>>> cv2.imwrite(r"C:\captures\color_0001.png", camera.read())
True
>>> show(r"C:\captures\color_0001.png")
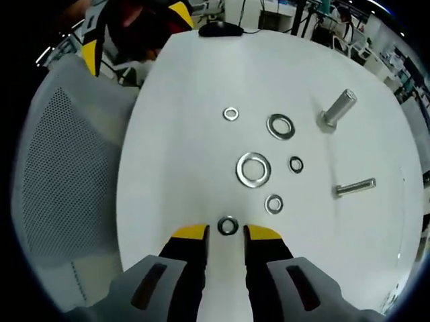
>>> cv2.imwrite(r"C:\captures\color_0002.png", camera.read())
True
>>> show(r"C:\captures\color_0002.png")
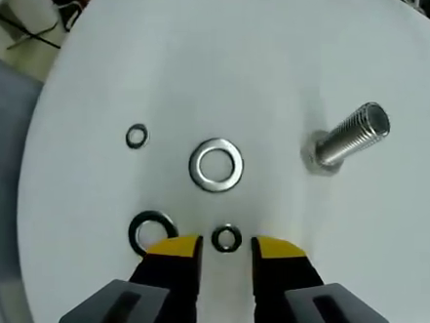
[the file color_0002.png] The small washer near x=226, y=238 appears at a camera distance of 12 centimeters.
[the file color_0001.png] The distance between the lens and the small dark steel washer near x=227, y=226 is 12 centimeters.
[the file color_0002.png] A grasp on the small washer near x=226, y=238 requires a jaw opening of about 2 centimeters.
